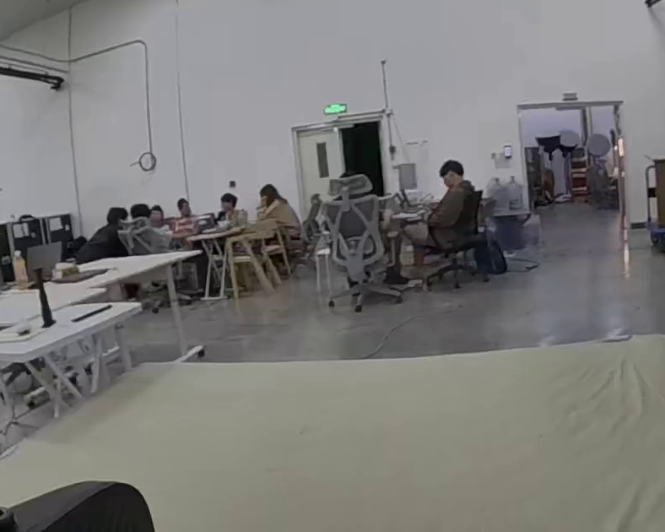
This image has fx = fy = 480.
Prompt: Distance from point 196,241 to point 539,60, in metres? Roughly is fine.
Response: Looks like 5.6 m.

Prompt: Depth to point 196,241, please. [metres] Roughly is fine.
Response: Depth: 5.5 m.

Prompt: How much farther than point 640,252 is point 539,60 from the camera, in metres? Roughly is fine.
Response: My estimate is 1.4 m.

